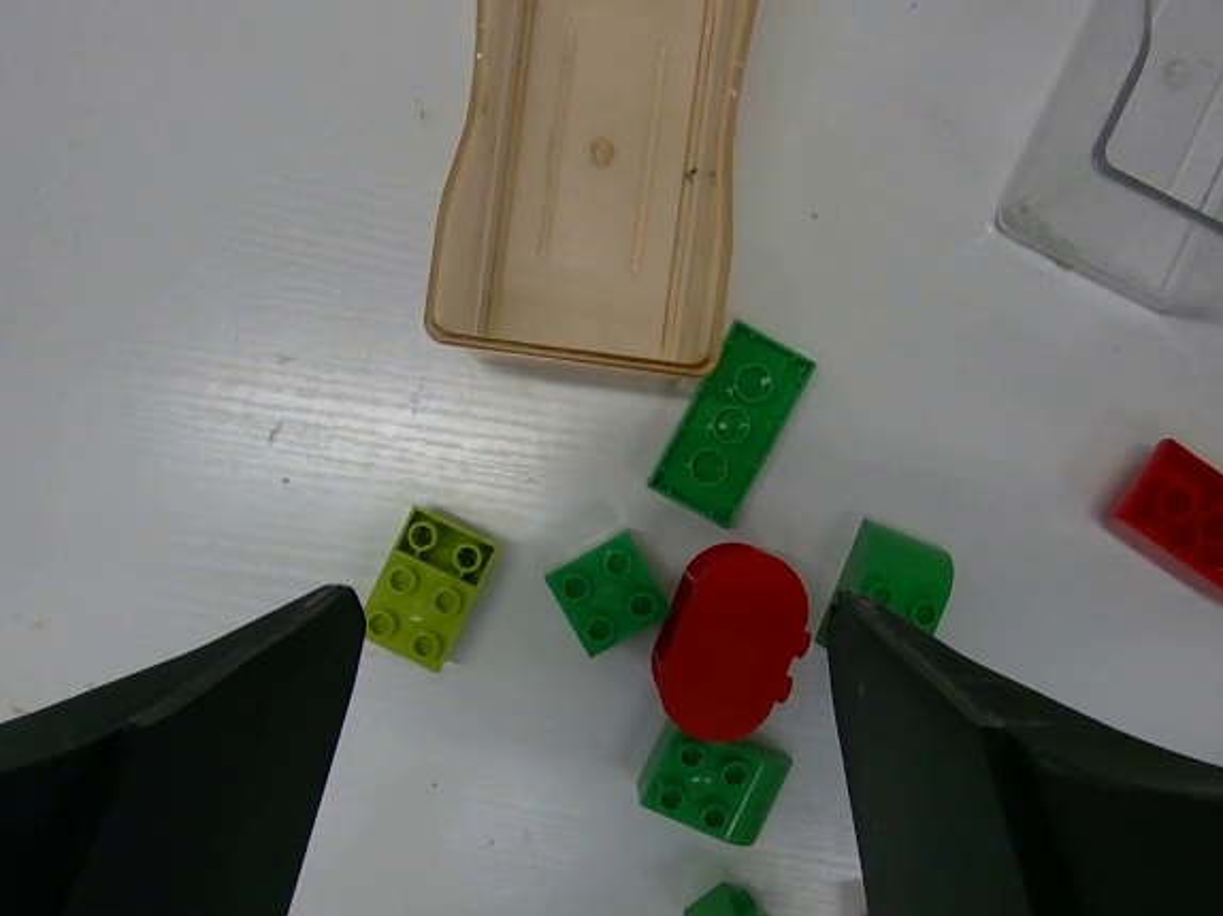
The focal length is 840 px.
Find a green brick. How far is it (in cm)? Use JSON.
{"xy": [734, 420], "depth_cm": 28.5}
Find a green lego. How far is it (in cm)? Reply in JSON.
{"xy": [714, 787], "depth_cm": 28.1}
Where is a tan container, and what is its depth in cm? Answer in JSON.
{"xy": [582, 243], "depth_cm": 28.8}
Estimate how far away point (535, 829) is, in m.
0.298
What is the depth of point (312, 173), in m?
0.283
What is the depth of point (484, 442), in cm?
29.0
